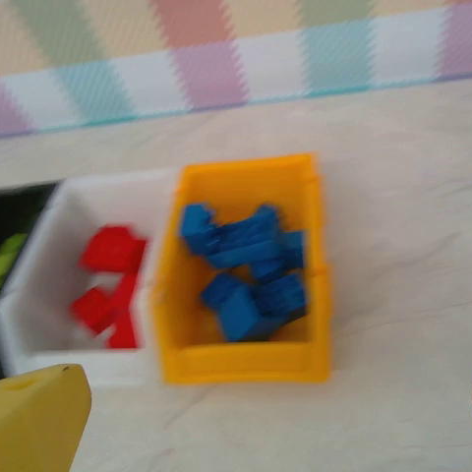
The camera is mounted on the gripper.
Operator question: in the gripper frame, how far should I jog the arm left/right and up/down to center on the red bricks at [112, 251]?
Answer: Left: 16.0 centimeters / down: 10.4 centimeters.
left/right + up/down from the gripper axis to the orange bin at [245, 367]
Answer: Left: 2.3 centimeters / down: 12.8 centimeters.
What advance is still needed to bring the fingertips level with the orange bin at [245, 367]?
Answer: About 13.3 centimeters.
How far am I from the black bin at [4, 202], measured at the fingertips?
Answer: About 39.8 centimeters.
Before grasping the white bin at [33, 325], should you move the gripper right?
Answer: No.
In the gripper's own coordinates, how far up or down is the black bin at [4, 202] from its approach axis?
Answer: Down: 6.3 centimeters.
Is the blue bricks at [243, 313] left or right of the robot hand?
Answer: Left.
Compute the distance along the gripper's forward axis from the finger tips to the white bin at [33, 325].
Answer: About 17.2 centimeters.
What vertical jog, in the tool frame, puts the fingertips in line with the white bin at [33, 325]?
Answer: Down: 12.4 centimeters.
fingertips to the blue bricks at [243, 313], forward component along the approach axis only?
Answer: About 16.2 centimeters.
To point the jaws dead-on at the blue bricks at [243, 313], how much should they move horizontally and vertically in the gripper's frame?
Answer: Left: 2.5 centimeters / down: 10.3 centimeters.
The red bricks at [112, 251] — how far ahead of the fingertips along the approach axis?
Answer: About 26.0 centimeters.
